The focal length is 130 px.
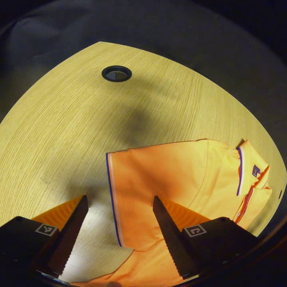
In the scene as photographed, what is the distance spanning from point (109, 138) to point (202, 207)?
19.4 cm

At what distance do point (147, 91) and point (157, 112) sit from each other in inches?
2.02

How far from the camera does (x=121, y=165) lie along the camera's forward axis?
6.47 inches

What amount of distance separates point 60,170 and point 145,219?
0.466ft

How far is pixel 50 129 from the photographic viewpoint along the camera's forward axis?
0.16m

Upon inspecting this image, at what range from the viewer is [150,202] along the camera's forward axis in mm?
159

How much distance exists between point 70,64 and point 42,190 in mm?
295

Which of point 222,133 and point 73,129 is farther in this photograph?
point 222,133

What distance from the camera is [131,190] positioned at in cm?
15.8

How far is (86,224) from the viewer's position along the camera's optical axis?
131 millimetres

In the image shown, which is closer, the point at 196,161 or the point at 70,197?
the point at 70,197

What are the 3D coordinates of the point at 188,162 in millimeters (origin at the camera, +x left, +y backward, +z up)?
(-70, -186, -33)

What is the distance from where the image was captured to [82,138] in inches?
6.49

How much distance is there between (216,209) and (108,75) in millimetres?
348

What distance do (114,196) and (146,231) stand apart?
0.256 ft

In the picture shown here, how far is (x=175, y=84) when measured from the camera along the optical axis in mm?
230

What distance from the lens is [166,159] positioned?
181 mm

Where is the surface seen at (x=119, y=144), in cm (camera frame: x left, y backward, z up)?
(3.3, -17.4, -0.1)

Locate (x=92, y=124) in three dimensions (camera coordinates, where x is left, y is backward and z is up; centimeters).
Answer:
(7.4, -17.3, 3.3)

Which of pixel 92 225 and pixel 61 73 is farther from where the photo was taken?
pixel 61 73

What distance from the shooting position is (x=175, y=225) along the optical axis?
0.09 meters
